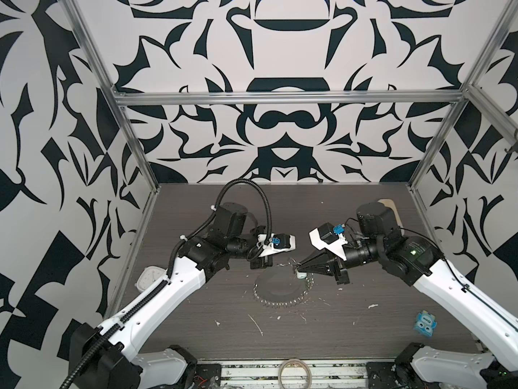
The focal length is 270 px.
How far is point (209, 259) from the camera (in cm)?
52.9
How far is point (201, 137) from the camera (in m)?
1.084
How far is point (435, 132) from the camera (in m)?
1.069
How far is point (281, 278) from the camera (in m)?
0.634
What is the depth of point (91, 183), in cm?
85.4
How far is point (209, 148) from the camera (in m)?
1.130
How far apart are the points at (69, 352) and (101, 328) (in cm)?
5.8
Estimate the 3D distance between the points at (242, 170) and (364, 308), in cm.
72.9
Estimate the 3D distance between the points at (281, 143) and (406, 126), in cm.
48.6
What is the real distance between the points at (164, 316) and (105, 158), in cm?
69.0
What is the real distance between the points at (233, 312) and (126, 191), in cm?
62.3
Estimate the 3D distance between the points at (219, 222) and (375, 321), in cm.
61.0
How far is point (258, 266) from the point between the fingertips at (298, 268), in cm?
9.9
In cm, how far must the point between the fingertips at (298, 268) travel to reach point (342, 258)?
10.5
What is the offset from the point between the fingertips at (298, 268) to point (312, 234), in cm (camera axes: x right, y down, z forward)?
2.1, -8.1, -7.1
